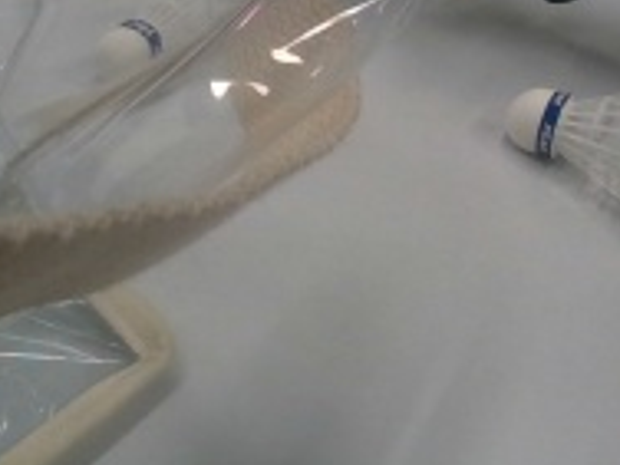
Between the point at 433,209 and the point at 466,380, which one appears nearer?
the point at 466,380

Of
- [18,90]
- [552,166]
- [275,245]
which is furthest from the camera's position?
[552,166]

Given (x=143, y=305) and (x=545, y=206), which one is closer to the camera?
(x=143, y=305)

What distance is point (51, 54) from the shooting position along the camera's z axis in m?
0.277

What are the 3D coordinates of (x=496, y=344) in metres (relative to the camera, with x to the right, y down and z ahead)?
(0.054, 0.033, 0.215)

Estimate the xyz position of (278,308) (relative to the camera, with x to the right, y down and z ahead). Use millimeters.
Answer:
(-9, 22, 205)

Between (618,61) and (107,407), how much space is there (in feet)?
1.123

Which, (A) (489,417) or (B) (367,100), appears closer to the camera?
(A) (489,417)

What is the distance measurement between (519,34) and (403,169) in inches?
6.43

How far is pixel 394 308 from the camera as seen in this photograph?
0.216 meters

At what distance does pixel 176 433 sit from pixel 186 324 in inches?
1.35

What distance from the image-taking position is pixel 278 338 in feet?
0.645

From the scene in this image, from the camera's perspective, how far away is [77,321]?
0.177 meters

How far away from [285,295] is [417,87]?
15.1 cm

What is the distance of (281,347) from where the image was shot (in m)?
0.194

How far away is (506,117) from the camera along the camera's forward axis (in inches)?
12.70

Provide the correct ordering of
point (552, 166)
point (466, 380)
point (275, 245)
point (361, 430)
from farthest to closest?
point (552, 166) > point (275, 245) > point (466, 380) > point (361, 430)

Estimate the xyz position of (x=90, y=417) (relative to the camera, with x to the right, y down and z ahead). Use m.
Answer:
(-0.049, 0.041, 0.154)

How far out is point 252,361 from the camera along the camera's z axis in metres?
0.188

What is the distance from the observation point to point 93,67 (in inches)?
10.87

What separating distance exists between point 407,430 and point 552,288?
85 mm

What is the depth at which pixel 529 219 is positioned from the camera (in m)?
0.268

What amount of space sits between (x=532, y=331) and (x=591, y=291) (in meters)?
0.035
